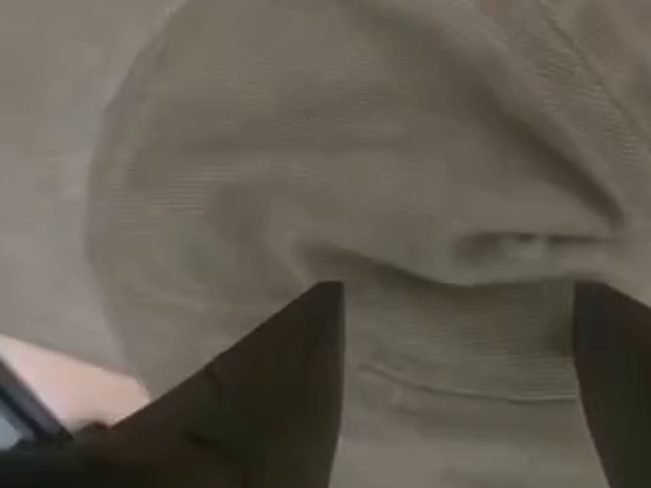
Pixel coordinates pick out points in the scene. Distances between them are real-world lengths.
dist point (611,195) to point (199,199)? 0.088 m.
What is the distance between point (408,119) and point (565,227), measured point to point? 0.038 m.
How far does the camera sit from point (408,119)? 0.136 m.
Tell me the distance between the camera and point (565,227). 0.134 m.
